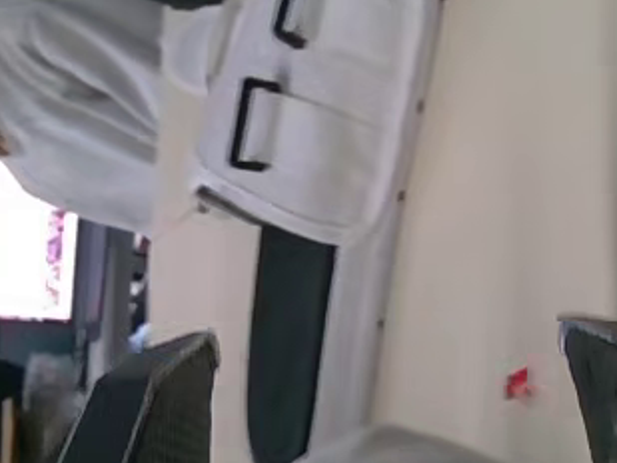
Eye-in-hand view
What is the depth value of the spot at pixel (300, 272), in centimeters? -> 29.2 cm.
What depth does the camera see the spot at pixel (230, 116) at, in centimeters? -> 27.0 cm.
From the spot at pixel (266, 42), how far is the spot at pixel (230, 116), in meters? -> 0.027 m.
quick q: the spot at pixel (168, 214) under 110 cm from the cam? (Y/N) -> Y.
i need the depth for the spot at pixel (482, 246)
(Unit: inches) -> 8.7 in.
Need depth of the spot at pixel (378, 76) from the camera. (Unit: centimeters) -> 26.1 cm.
